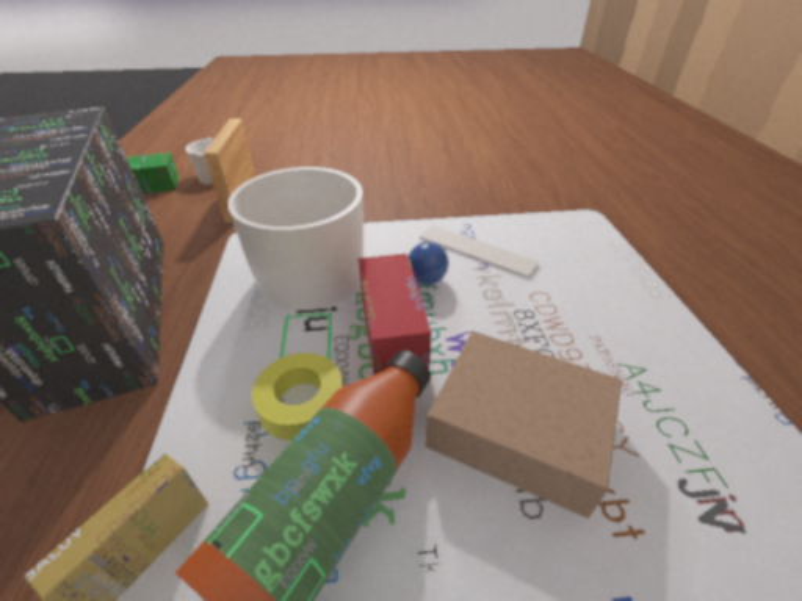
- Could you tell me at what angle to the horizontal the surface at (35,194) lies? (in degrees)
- 0 degrees
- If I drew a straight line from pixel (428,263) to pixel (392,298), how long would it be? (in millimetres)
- 69 mm
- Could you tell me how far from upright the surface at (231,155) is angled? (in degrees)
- 0 degrees
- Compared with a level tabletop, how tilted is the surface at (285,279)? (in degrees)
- 86 degrees
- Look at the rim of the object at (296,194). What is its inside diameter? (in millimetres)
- 101 mm
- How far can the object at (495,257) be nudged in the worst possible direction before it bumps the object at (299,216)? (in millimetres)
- 73 mm
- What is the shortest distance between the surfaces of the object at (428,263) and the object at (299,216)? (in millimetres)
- 39 mm
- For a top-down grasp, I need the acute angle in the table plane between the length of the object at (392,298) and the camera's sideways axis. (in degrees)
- 80 degrees
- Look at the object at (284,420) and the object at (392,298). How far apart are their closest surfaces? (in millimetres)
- 23 mm
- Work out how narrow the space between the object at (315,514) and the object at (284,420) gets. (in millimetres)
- 6 mm
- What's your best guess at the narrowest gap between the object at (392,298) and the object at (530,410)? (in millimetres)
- 21 mm
